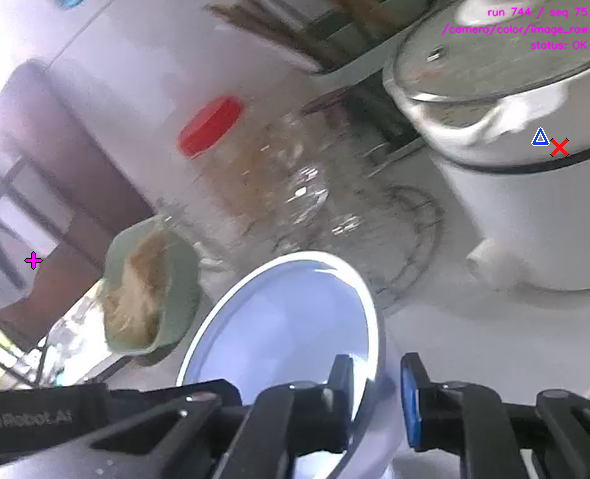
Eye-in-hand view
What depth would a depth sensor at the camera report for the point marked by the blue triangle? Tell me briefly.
About 19.7 cm from the camera.
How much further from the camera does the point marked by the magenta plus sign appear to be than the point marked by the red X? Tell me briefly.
Looks like 33.0 cm.
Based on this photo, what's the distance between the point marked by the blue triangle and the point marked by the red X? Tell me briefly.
Close to 1.3 cm.
